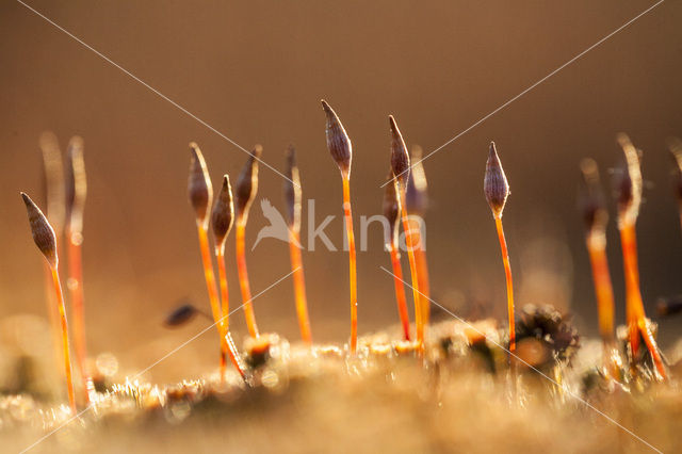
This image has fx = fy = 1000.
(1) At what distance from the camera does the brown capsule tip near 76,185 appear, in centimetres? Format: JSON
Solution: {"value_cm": 5.2}
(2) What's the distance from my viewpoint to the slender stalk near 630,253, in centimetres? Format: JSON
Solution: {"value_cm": 4.6}
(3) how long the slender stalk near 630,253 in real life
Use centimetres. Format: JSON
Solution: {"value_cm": 1.2}
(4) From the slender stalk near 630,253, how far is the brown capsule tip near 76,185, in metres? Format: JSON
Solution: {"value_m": 0.028}
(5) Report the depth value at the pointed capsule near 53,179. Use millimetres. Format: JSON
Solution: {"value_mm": 54}
